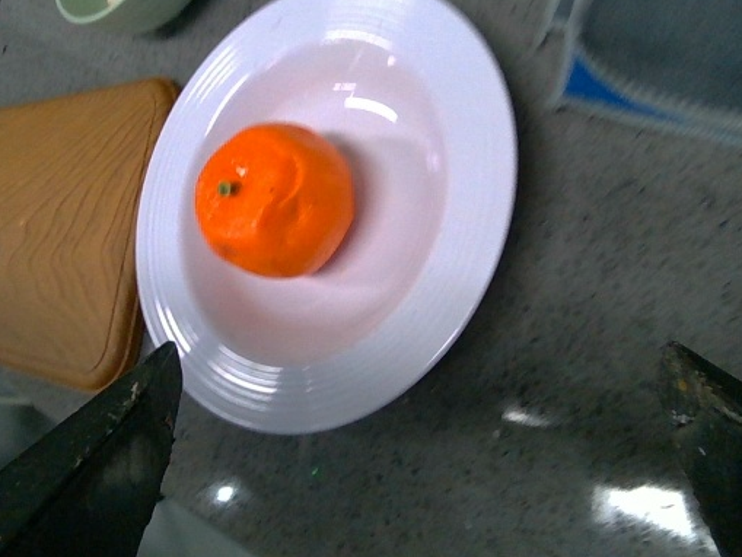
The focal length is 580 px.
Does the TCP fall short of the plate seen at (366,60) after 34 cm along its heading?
No.
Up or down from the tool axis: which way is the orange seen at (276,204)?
Down.
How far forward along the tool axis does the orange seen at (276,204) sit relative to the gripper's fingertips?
Roughly 14.2 cm.
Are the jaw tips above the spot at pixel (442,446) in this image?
Yes.
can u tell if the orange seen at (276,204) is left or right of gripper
left
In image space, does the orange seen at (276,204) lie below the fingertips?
No.
